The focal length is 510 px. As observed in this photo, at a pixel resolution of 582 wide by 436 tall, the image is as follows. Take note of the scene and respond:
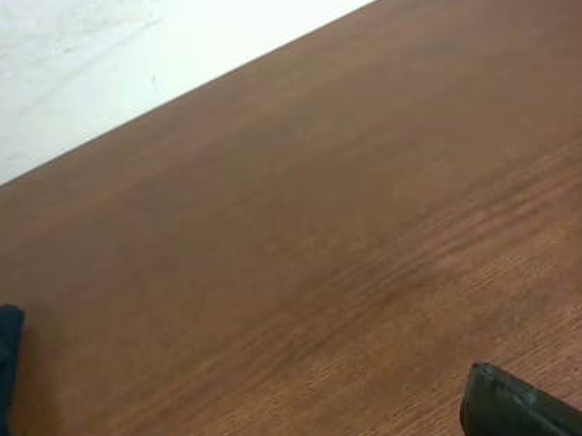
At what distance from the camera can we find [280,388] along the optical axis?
27.8 cm

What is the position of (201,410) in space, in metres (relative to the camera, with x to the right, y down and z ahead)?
(-0.050, 0.106, 0.277)

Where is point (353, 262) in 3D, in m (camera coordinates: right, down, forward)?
(0.039, 0.029, 0.337)

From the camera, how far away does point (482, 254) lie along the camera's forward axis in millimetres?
318

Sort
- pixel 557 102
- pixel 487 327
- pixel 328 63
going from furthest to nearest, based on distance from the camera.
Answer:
pixel 328 63
pixel 557 102
pixel 487 327

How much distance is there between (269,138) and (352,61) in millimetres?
149

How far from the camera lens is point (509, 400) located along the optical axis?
87 millimetres

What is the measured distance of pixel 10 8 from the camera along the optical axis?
484 mm

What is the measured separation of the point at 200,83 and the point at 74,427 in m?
0.444

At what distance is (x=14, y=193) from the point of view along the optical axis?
532 mm

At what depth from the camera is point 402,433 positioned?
0.247 meters

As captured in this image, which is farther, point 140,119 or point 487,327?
point 140,119

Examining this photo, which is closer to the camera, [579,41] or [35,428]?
[35,428]

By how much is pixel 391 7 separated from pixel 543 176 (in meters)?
0.378

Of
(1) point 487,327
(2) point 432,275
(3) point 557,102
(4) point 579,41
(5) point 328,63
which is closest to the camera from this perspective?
(1) point 487,327

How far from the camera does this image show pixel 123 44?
555 mm

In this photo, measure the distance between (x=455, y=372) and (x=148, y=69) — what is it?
0.474m

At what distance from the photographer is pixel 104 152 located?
0.548 m

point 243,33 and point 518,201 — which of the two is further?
point 243,33

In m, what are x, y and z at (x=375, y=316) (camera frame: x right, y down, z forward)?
(0.047, 0.056, 0.300)

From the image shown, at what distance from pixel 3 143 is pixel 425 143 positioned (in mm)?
448

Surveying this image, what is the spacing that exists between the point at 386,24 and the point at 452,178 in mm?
308

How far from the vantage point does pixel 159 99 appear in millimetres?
605
